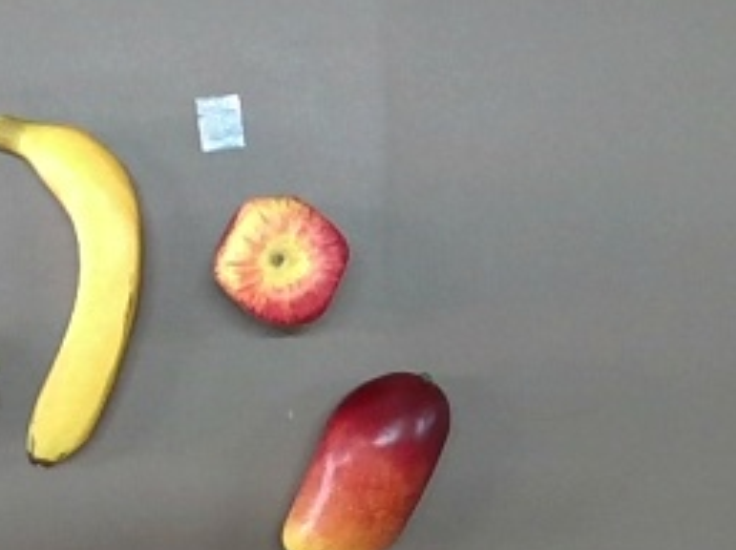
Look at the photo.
1. Check whether the apple @ column 284, row 253 measures more than 30 millimetres from side to side. Answer yes or no.
Yes
2. Estimate the distance that separates the small white scrap @ column 219, row 116 and the banana @ column 73, row 161. Give it in millimetres.
87 millimetres
